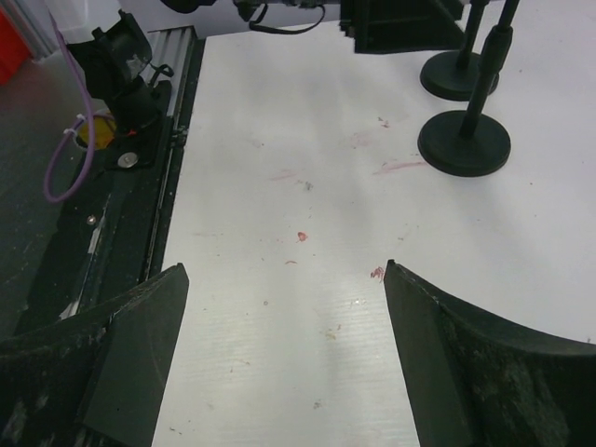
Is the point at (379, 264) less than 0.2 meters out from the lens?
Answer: nope
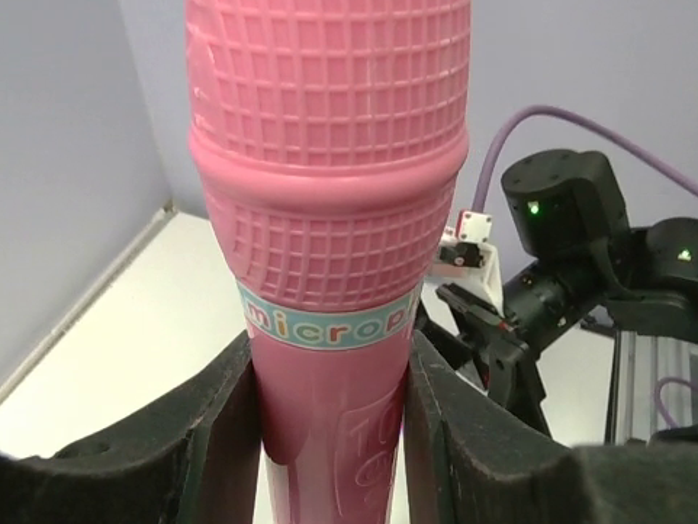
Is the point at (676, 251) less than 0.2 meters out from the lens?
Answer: nope
